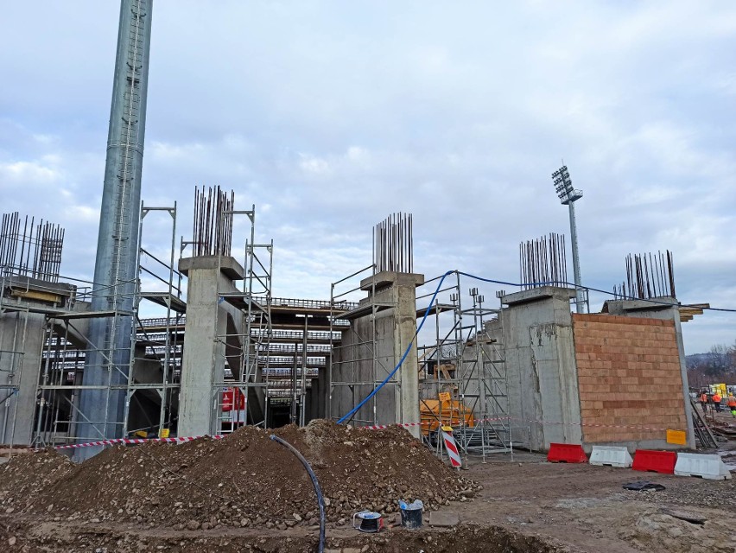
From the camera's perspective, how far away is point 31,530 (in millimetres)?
7961

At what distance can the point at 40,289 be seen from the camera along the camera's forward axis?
14.9 meters

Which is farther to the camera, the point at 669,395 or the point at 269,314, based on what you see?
the point at 669,395

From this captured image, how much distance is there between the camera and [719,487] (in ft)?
36.5

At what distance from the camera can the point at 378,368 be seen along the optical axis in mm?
15469

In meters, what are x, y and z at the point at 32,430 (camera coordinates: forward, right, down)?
(14.23, -9.78, 4.49)

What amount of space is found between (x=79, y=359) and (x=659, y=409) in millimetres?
21612

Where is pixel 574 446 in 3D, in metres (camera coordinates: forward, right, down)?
(15.02, 6.34, 5.22)

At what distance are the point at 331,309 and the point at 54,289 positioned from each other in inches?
340

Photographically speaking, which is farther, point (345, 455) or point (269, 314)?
point (269, 314)

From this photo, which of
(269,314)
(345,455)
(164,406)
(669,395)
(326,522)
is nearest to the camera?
(326,522)

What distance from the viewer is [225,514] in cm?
820

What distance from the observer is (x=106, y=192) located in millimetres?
15445

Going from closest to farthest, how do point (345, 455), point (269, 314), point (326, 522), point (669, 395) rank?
1. point (326, 522)
2. point (345, 455)
3. point (269, 314)
4. point (669, 395)

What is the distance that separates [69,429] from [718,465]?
60.6ft

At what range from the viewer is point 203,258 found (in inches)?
527

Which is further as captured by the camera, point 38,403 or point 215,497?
point 38,403

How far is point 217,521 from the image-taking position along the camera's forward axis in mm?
8047

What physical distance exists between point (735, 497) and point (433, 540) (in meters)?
7.23

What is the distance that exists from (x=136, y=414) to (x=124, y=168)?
988 centimetres

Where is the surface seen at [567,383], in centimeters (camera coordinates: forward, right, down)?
(1633, 666, 357)

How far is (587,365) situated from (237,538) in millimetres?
13281

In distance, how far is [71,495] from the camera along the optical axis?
902cm
